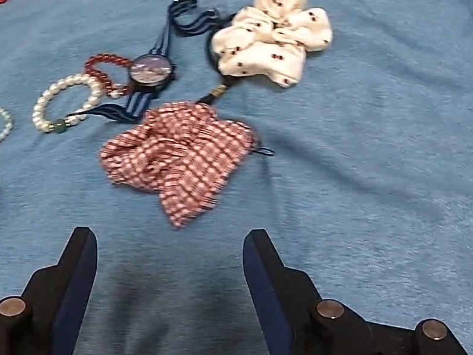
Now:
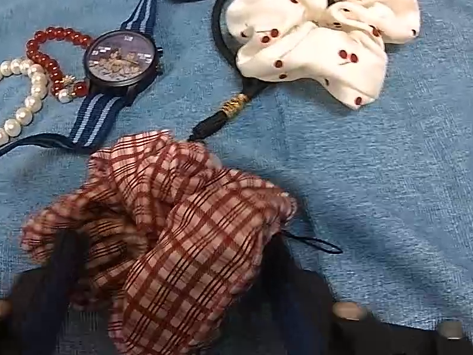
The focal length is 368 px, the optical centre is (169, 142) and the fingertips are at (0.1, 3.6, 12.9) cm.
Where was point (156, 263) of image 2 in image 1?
[187, 161]
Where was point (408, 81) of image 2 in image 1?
[325, 71]
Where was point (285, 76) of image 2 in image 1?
[245, 72]
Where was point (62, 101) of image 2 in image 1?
[114, 98]
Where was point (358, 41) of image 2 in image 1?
[286, 49]
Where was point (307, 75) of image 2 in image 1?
[258, 71]
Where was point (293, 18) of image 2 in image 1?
[248, 40]
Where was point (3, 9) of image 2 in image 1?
[63, 42]
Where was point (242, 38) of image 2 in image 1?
[221, 54]
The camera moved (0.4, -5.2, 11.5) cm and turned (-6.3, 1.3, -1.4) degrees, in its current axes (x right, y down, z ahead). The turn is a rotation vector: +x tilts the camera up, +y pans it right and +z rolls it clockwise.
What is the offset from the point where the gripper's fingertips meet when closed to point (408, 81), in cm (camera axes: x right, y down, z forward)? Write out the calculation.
Same point in image 1: (325, 71)
Lens distortion: too large to triangulate
Depth by eye ~ 14.4 cm
Right of the camera ~ 11.2 cm
Down from the camera ~ -2.8 cm
From the fingertips = (right, down, depth) - fingertips = (11.2, -2.8, 14.4) - (0.1, 3.6, 12.9) = (11.1, -6.4, 1.5) cm
Between the fingers? no
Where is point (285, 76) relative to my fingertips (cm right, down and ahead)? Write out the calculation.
Same point in image 1: (245, 72)
Lens distortion: small
With the camera's turn undone = (245, 72) rotated by (6.3, -1.3, 1.4) degrees = (240, 31)
Shift in x = 240 - 285 = -45 px
Pixels from centre = 240 - 169 = 71 px
Depth = (focal length * move right - pixels from centre * move ahead) / shift = (368 * 0.4 - 71 * 11.5) / (-45) = (147.2 - 816.5) / (-45) = -669.3 / (-45) = 14.9 cm
Right of the camera ~ 4.9 cm
Down from the camera ~ -2.8 cm
From the fingertips = (right, down, depth) - fingertips = (4.9, -2.8, 14.9) - (0.1, 3.6, 12.9) = (4.8, -6.4, 2.0) cm
Between the fingers? no
